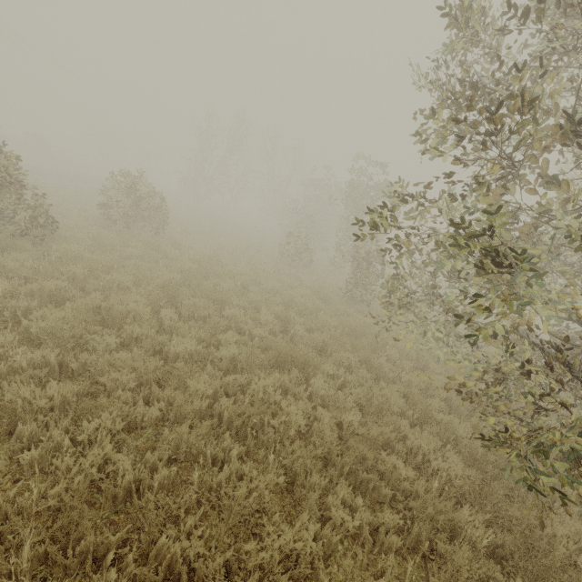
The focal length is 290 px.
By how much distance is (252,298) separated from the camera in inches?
384

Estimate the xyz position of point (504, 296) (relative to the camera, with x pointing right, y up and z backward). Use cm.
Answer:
(200, -6, -272)

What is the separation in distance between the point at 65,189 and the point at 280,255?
1353cm

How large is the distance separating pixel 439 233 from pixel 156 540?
4.80 metres

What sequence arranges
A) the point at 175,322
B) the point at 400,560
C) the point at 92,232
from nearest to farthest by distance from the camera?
the point at 400,560 → the point at 175,322 → the point at 92,232

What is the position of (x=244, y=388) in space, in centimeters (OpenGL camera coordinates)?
(-91, -190, -565)

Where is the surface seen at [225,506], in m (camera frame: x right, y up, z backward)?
(-0.72, -2.39, -3.22)

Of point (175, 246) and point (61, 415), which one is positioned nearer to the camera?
point (61, 415)

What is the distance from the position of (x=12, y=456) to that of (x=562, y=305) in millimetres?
6472

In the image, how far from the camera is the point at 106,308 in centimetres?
609

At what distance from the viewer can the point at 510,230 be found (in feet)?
12.8

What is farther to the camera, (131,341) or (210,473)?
(131,341)

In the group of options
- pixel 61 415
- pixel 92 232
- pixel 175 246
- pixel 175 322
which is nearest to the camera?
pixel 61 415

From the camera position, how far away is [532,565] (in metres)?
3.49

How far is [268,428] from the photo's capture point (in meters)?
4.50

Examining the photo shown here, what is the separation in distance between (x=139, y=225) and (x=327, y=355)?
40.5ft

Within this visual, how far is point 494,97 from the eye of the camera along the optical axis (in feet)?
16.6

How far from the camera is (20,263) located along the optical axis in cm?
684

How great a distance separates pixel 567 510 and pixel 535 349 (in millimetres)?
2141

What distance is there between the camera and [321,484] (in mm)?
3836

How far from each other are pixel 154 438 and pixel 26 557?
170cm

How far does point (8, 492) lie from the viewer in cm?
278

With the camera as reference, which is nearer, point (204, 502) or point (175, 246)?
point (204, 502)
